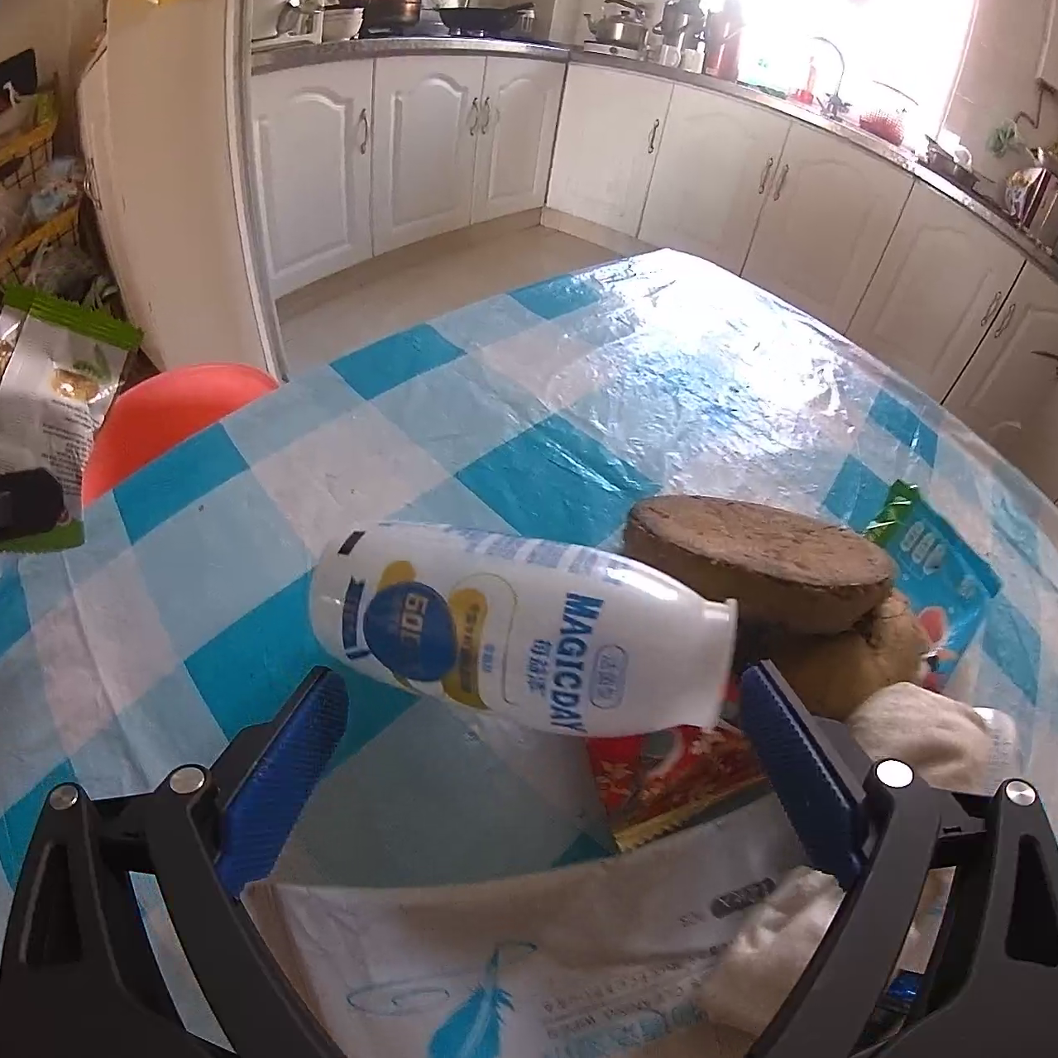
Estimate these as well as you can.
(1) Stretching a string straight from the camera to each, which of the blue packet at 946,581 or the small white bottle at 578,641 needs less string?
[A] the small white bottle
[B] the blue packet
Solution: [A]
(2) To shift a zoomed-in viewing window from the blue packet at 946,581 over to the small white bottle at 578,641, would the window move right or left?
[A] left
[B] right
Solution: [A]
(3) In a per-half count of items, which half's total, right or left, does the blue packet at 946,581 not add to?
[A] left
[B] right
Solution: [A]
